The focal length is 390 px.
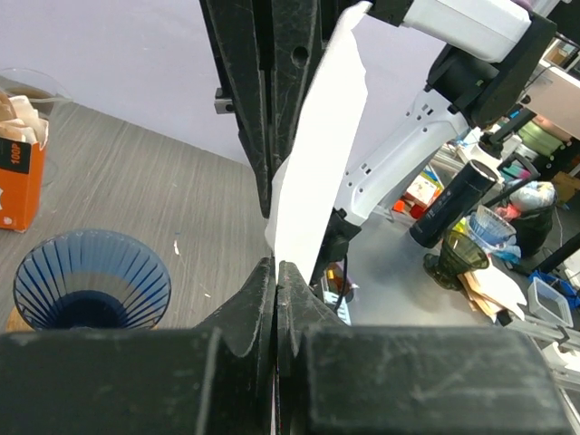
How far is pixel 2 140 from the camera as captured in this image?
390 mm

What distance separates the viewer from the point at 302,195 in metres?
0.182

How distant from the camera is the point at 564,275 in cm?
345.5

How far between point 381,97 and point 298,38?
0.642 meters

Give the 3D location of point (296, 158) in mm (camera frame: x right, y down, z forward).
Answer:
(3, -28, 186)

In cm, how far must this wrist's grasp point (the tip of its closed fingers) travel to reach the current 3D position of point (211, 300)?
40.3

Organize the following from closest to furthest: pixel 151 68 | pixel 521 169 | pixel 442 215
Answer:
1. pixel 151 68
2. pixel 442 215
3. pixel 521 169

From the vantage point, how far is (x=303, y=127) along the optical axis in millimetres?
184

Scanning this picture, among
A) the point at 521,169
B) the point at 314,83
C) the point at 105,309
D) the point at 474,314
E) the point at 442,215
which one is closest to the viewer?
the point at 314,83

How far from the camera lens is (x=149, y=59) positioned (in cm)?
69.8

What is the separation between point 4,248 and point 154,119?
39.7 cm

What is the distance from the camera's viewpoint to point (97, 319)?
305 millimetres

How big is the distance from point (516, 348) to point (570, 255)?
4.090 m

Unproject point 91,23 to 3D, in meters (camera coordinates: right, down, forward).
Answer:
(-0.338, -0.330, 0.654)

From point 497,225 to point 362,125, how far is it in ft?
1.276

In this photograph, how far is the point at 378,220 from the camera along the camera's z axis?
892mm

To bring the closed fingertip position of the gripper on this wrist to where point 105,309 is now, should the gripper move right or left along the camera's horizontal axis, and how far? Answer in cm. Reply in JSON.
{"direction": "left", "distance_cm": 14.0}

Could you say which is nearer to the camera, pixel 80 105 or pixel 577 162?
pixel 80 105

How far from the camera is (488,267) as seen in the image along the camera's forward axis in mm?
830

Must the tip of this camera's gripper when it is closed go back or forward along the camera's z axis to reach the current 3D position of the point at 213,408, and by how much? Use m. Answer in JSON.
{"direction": "back", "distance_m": 0.112}

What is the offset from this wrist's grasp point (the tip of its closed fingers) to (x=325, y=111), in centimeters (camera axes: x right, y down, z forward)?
(2.3, -6.9, 3.7)

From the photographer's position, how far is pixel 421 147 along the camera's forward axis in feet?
1.643

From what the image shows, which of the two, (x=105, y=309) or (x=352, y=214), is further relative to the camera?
(x=352, y=214)

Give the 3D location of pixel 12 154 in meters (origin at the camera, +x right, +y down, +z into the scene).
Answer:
(-0.293, -0.066, 0.403)

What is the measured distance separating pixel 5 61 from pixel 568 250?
3.952 m

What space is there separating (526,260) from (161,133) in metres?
3.455

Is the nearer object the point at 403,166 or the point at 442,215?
the point at 403,166
